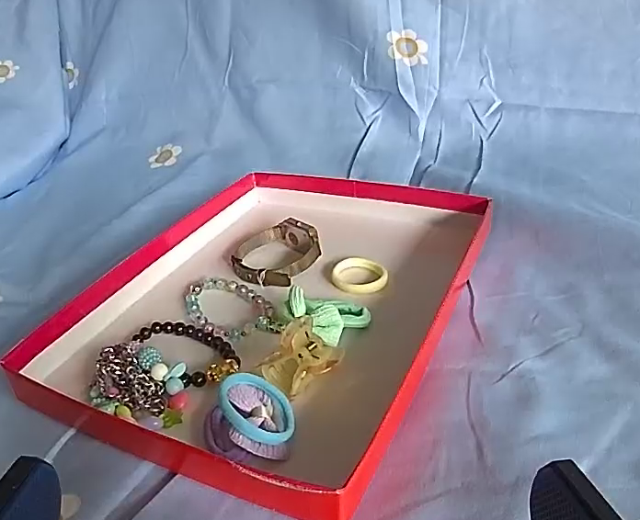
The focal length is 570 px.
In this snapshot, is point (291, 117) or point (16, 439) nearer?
point (16, 439)

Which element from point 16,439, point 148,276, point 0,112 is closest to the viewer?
point 16,439

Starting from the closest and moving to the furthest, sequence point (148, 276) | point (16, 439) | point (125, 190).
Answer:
point (16, 439) → point (148, 276) → point (125, 190)

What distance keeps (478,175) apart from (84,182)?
49.5 centimetres

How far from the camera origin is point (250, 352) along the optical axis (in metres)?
0.32

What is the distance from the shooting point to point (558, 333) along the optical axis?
0.996 feet

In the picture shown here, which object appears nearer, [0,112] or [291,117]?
[291,117]

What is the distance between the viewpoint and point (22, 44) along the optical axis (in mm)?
776

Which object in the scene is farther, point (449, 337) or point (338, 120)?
point (338, 120)

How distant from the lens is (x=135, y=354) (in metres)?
0.30

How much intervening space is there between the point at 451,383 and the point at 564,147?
0.35 meters

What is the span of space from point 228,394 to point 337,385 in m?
0.06

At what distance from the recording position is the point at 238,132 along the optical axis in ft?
2.19

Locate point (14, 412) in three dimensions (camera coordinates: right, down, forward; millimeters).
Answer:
(-180, 88, 290)

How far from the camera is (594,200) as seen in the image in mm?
430

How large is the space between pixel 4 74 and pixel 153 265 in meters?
0.60

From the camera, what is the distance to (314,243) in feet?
1.30

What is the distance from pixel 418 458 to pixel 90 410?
0.15 meters

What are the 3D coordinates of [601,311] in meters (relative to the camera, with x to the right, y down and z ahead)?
(0.173, 0.029, 0.315)

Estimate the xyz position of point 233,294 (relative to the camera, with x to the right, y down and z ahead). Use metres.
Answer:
(-0.058, 0.023, 0.374)

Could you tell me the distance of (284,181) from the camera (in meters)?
0.48

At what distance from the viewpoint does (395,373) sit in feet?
0.94

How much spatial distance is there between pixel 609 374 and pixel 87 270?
1.356ft
